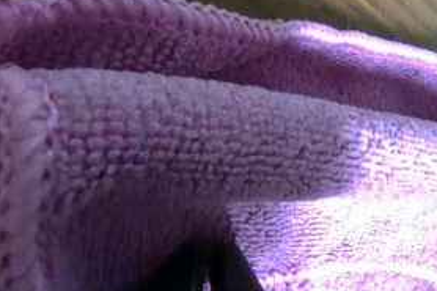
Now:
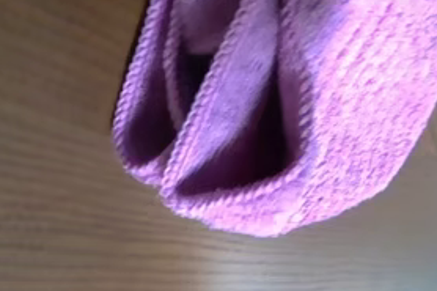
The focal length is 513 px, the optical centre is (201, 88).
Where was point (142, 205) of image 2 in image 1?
out of view
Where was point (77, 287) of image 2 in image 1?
out of view
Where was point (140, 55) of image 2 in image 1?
out of view
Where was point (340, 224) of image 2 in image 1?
out of view
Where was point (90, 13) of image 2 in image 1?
out of view
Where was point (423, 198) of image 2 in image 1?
out of view
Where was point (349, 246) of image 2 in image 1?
out of view
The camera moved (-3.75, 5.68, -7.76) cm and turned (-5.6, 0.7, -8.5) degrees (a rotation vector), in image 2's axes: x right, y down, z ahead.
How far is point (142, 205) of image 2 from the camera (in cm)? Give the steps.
Match in image 1: out of view, so can't triangulate
Depth ≈ 17.1 cm
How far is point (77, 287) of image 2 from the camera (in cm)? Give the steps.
Match in image 1: out of view, so can't triangulate
Depth ≈ 16.3 cm
